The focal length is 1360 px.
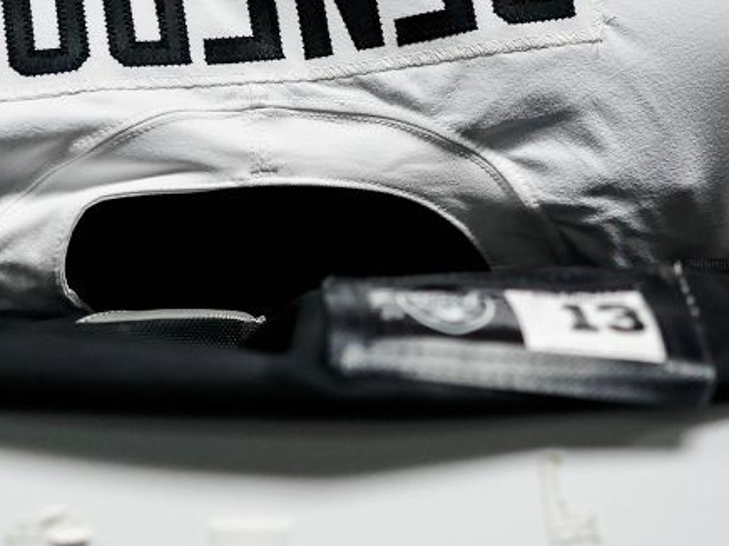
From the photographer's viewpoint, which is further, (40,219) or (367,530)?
(40,219)

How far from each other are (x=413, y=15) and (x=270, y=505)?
0.65 feet

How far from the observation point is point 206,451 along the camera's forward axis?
41cm

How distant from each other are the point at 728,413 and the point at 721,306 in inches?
1.4

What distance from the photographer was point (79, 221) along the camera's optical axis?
0.52 metres

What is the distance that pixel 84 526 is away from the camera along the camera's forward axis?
1.34 ft

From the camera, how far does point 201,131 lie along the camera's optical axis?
0.51 metres

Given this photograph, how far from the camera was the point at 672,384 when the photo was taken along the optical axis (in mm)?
417

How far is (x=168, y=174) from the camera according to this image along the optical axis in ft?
1.70

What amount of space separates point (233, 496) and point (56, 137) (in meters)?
0.17

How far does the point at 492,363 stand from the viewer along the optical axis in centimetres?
41

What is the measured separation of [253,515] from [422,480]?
0.05 m

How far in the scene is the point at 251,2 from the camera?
517 millimetres

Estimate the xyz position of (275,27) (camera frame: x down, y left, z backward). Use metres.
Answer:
(-0.09, 0.03, -0.52)

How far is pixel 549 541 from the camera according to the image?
42cm

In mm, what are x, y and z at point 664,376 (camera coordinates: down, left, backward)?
(31, -90, -417)

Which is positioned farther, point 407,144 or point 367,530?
point 407,144

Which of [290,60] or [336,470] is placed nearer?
[336,470]

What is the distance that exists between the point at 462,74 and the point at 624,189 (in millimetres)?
76

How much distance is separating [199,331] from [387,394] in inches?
5.8

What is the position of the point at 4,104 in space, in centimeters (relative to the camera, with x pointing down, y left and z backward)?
(-6, 13, -50)
